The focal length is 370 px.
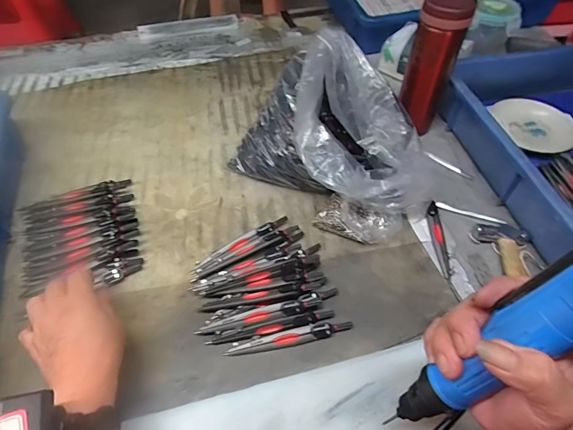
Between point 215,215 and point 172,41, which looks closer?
point 215,215

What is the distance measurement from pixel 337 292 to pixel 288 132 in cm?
20.1

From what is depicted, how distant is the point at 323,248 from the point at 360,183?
0.090 m

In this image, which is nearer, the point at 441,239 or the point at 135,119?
the point at 441,239

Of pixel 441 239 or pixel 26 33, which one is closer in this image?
pixel 441 239

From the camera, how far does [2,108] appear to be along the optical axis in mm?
487

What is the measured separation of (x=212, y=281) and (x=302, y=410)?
0.156 meters

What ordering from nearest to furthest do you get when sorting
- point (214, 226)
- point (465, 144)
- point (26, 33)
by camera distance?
point (214, 226) < point (465, 144) < point (26, 33)

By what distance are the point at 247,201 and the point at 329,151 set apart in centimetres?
13.4

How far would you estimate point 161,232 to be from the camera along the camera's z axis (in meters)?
0.462

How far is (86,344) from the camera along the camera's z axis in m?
0.299

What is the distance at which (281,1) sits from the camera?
188.1 cm

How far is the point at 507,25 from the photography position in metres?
0.608

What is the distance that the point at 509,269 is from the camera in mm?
419

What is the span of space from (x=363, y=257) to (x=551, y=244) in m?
0.209

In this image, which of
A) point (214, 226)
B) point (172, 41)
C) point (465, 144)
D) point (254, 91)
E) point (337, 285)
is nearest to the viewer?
point (337, 285)

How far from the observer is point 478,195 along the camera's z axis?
0.509 metres

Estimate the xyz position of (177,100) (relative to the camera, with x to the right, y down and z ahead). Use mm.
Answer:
(-184, -193, 618)

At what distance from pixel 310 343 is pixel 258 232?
0.472 feet

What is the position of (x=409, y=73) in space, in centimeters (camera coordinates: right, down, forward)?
(17.2, -19.6, 51.5)

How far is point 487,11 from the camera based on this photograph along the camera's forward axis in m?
0.630

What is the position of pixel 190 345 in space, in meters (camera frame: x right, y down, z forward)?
(-0.099, 0.133, 0.377)

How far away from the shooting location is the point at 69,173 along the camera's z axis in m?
0.513
